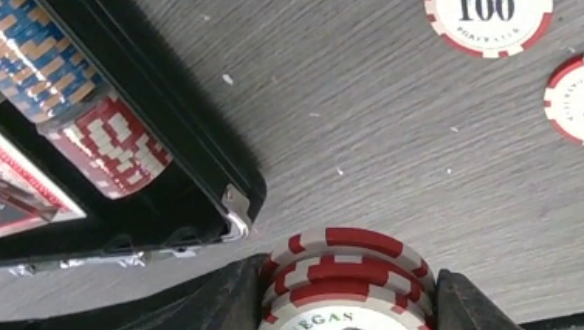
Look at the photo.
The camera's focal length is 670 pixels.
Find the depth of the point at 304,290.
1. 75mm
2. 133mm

2

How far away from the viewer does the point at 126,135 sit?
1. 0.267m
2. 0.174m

1

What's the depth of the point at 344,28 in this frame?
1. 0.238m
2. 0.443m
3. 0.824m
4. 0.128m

1

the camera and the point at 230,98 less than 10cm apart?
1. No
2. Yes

1

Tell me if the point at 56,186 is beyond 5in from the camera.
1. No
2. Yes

2

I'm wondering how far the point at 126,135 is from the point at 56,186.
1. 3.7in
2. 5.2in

1

